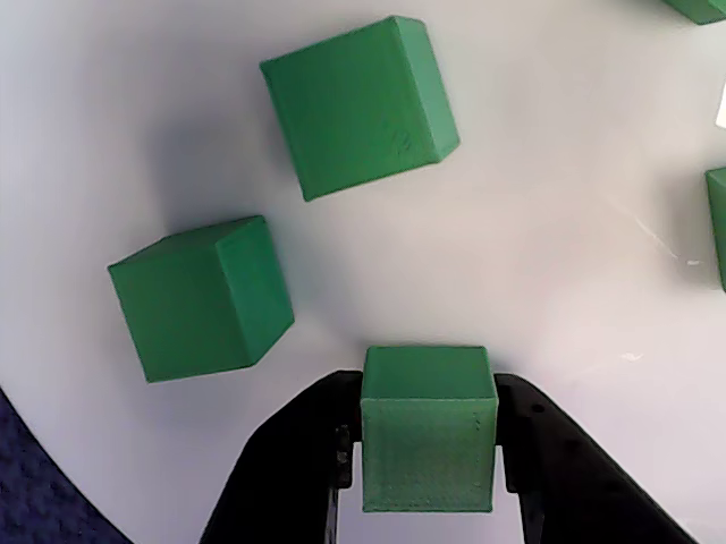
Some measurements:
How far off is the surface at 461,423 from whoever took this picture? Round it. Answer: Looks like 10 centimeters.
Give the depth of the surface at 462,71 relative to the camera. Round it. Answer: Depth: 10 centimeters.
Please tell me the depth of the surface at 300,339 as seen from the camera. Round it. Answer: I'd estimate 12 centimeters.
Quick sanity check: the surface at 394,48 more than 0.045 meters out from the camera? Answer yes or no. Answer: yes
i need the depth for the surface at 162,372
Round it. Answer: Looks like 10 centimeters.
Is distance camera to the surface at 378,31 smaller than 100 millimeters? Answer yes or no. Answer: yes
